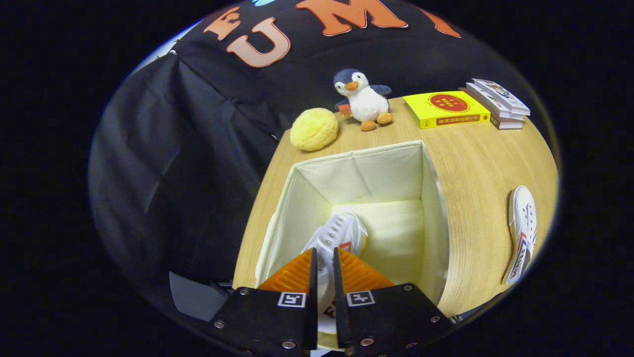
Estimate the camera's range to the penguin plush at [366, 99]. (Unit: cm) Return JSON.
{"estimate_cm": 39.1}

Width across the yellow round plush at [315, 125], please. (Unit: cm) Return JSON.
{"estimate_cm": 14.4}

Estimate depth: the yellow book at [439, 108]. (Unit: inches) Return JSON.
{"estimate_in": 12.6}

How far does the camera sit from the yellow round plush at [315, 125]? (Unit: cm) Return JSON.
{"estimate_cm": 44.0}

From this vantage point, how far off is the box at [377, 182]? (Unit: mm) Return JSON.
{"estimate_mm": 244}

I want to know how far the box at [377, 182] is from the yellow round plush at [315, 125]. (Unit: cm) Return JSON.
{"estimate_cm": 29.4}

